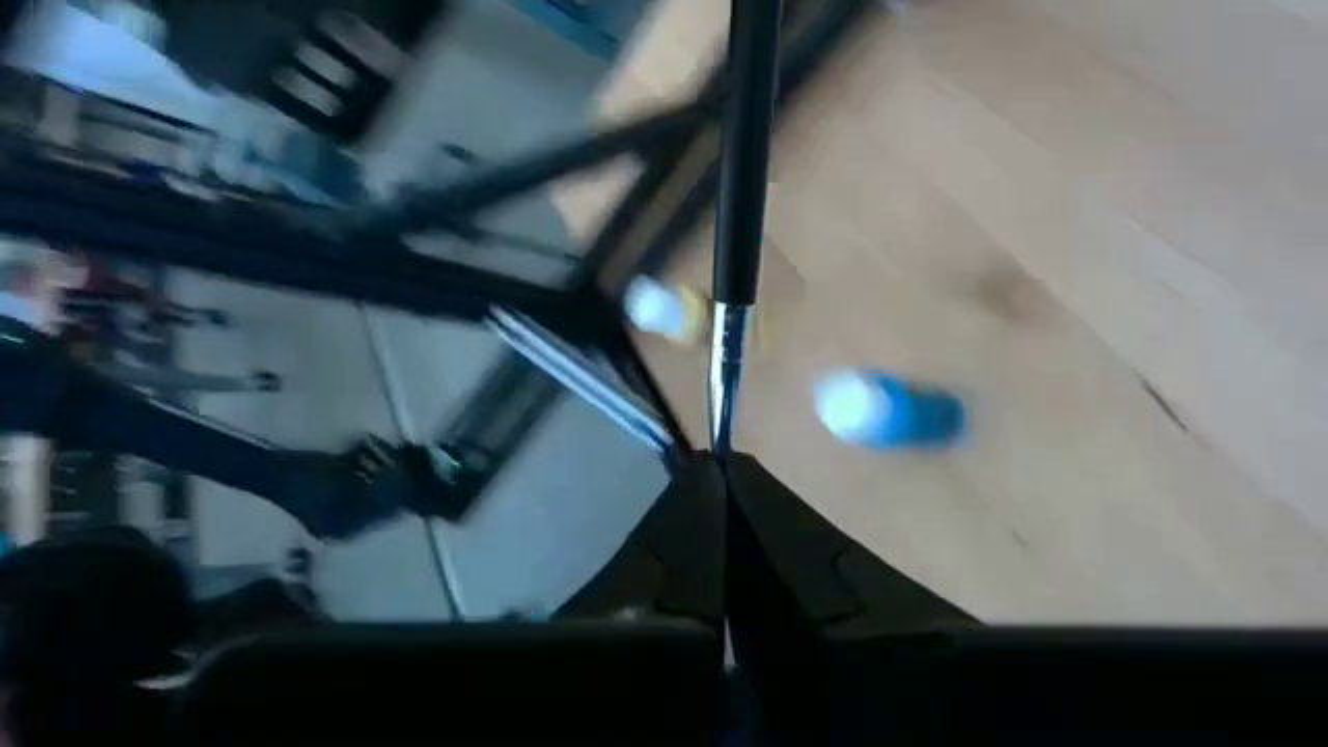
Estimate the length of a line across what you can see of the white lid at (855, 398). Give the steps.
Physical size: about 2.8 cm
Endpoints: (827, 427), (873, 381)
Size in pixels = sqrt((873 - 827)^2 + (427 - 381)^2) = 65 px
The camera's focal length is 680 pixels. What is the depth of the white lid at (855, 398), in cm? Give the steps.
Distance from the camera = focal length * physical size / size in pixels = 680 * 2.8 / 65 = 29.3 cm
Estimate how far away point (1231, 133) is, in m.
0.292
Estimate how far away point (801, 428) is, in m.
0.428
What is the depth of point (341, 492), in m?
0.577
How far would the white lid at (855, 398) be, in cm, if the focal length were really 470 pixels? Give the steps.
Distance from the camera = focal length * physical size / size in pixels = 470 * 2.8 / 65 = 20.2 cm
